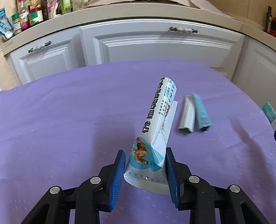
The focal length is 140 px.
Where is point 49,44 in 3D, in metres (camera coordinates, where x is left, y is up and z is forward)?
(0.361, 0.280, 0.434)

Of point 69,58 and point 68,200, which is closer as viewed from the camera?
point 68,200

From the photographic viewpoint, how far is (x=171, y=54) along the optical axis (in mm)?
541

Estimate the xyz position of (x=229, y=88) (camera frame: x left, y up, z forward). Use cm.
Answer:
(-21.1, 5.7, 27.0)

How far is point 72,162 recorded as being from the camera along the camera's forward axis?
15.5 cm

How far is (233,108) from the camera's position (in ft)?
0.718

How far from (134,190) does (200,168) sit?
3.20 inches

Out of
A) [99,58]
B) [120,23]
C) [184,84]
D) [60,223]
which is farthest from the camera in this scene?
[99,58]

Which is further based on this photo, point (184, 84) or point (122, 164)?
point (184, 84)

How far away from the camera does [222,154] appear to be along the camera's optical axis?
0.506 feet

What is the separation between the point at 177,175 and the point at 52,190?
0.080 m

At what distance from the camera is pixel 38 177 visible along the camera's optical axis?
0.134m

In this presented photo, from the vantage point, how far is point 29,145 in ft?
0.562

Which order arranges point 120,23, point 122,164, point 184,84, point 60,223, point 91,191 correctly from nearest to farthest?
point 60,223, point 91,191, point 122,164, point 184,84, point 120,23

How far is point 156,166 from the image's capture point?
9.8 cm

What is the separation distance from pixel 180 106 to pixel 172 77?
0.100m

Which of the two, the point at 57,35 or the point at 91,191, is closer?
the point at 91,191

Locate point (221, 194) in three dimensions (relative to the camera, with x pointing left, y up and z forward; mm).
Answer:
(-50, -50, 62)

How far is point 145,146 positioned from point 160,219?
81mm

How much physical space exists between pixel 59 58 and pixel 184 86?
1.718ft

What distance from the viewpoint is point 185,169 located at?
3.41 inches

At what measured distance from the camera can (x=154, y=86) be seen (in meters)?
0.270

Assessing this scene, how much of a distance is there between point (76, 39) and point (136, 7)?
25.9 cm
